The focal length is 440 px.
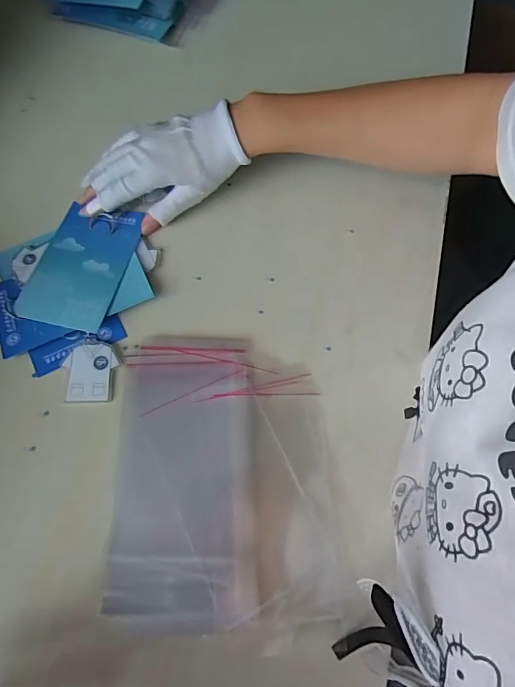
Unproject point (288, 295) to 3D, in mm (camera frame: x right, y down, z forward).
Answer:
(28, -44, 405)

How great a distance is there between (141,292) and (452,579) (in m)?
0.314

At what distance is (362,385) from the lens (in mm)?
374

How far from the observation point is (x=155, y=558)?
0.316 m

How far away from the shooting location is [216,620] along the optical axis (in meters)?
0.298

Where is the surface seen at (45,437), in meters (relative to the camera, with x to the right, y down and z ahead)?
(-0.173, 0.077, 0.360)

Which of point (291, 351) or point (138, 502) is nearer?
point (138, 502)

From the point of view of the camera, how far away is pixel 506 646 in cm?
17.7

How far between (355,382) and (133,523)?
20.7 centimetres

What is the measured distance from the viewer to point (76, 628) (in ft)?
1.014

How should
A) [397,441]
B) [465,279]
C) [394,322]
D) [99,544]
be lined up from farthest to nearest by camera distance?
[465,279] → [394,322] → [397,441] → [99,544]

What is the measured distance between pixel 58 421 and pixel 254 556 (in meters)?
0.190

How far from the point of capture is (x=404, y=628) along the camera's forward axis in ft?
0.697

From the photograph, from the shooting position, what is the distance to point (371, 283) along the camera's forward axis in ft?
1.342

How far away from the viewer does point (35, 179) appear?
0.633 metres

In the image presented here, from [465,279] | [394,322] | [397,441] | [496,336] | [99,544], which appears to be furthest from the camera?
[465,279]

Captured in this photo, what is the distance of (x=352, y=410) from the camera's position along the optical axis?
14.39 inches

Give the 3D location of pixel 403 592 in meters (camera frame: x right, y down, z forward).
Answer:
(0.086, 0.148, 0.260)

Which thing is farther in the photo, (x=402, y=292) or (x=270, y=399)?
(x=402, y=292)

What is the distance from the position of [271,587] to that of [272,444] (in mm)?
101

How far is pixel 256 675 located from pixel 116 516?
5.70 inches

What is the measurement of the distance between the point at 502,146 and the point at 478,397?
21.1cm
